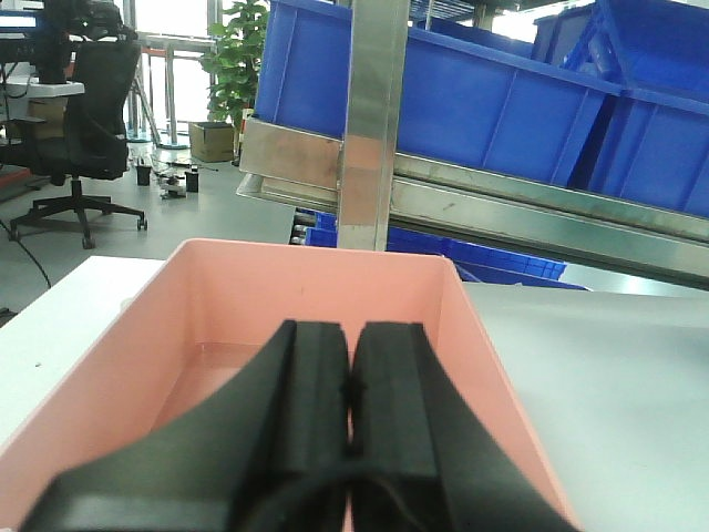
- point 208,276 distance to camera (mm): 477
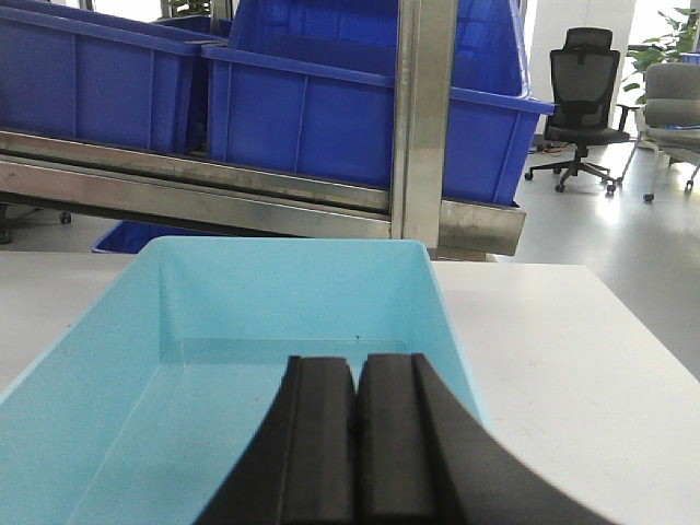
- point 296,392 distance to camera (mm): 97
